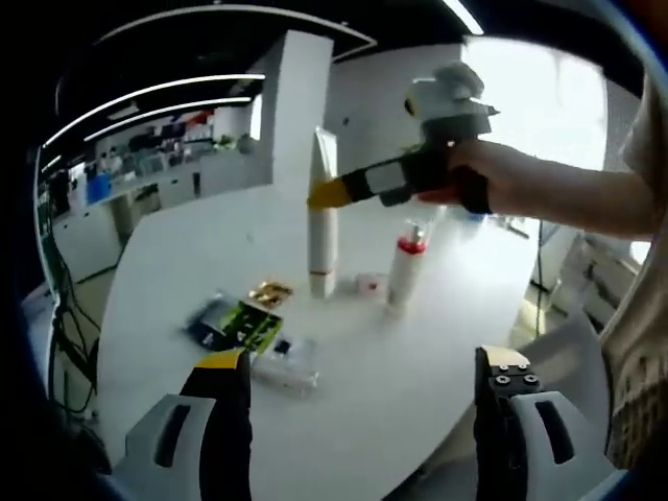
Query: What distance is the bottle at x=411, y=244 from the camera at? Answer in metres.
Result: around 0.310 m
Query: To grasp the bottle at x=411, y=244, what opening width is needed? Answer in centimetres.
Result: around 4.2 cm
